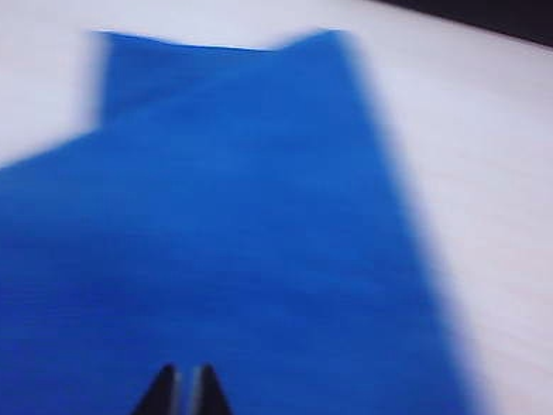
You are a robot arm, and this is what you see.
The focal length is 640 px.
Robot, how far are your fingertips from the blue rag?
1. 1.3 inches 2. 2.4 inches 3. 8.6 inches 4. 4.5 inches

4.

